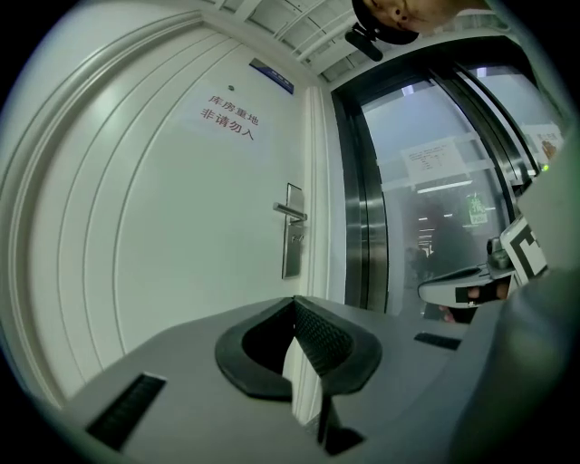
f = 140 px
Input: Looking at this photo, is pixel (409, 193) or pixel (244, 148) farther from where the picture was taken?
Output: Pixel (409, 193).
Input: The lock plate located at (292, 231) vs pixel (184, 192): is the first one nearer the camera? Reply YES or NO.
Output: NO.
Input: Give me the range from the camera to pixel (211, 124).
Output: 301 millimetres.
